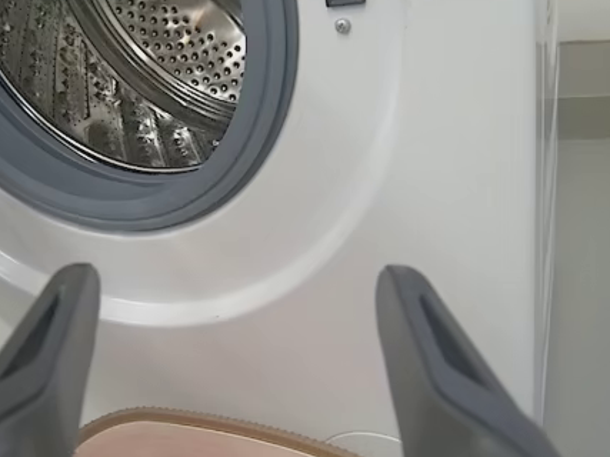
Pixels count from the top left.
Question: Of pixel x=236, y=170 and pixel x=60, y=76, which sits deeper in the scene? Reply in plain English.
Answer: Probably pixel x=60, y=76.

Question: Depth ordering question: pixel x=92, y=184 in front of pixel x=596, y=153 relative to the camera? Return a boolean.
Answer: true

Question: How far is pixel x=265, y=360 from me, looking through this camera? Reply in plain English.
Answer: About 51.3cm.

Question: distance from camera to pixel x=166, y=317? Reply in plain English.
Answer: Estimated at 52.9cm.

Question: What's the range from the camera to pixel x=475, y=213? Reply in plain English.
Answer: Roughly 39.6cm from the viewpoint.

